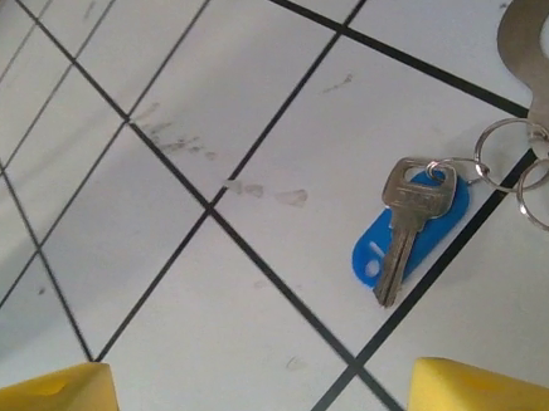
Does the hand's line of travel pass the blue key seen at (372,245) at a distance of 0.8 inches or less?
No

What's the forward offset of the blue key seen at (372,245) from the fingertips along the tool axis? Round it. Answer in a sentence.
In the pointing direction, the distance still to close between the jaws and the blue key seen at (372,245) is 3 inches.

